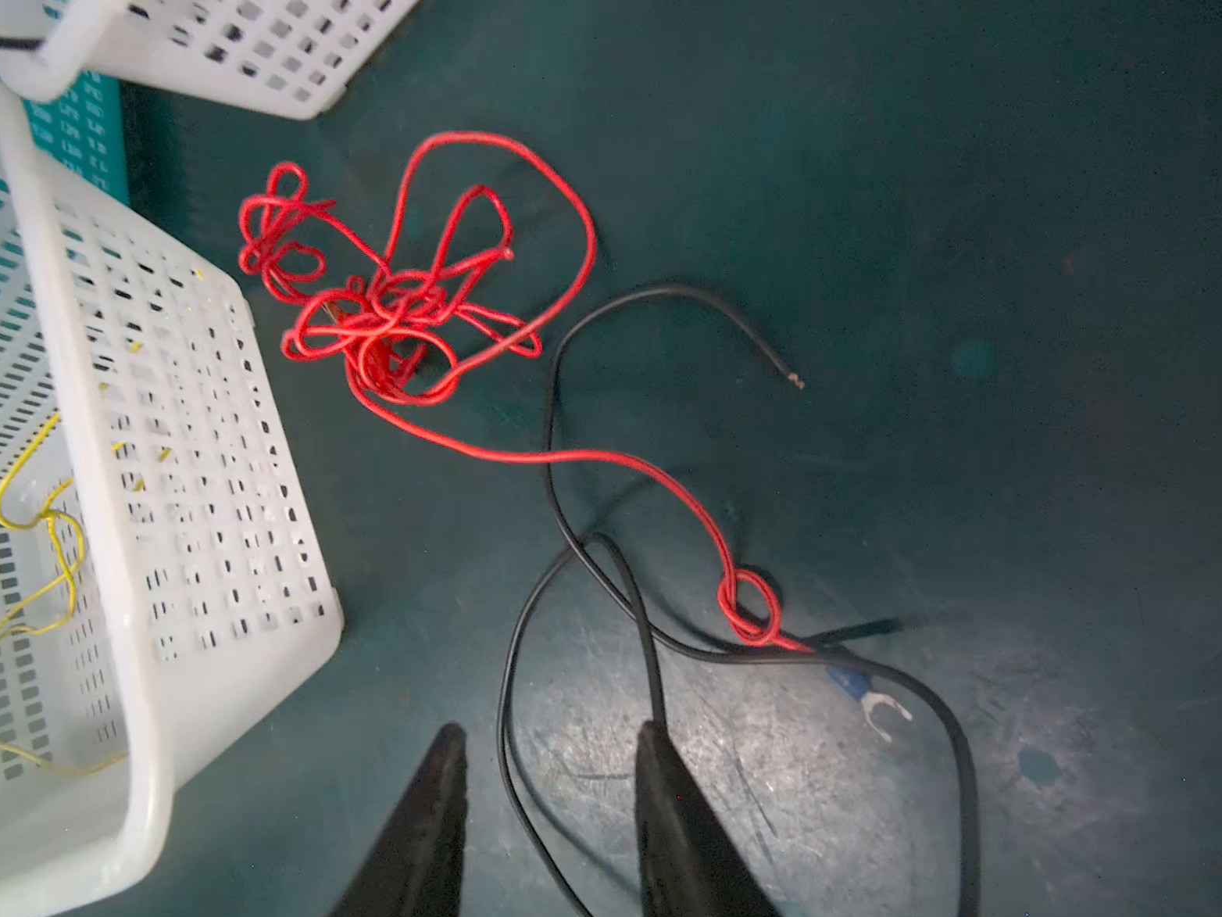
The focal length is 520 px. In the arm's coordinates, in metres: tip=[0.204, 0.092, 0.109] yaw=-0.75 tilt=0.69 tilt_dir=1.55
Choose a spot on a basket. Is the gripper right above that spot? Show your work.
Basket: at (166, 424)
Spot straight below the gripper: (679, 616)
Error right in the picture ≈ -0.166 m
Error up in the picture ≈ 0.062 m
Picture right, in the arm's axes = (cos(yaw), sin(yaw)) = (cos(-0.75), sin(-0.75)) = (0.732, -0.682)
Picture up, in the arm's axes = (-sin(yaw), cos(yaw)) = (0.682, 0.732)
Move = error right · picture right + error up · picture up = -0.166 · (0.732, -0.682) + 0.062 · (0.682, 0.732) = (-0.079, 0.159) m
Target = tip + move = (0.204, 0.092) + (-0.079, 0.159) = (0.125, 0.251) m
Distance to move = √((-0.079)² + 0.159²) = 0.178 m
Lined up (within 0.02 m)? 0.178 ≥ 0.02, so no
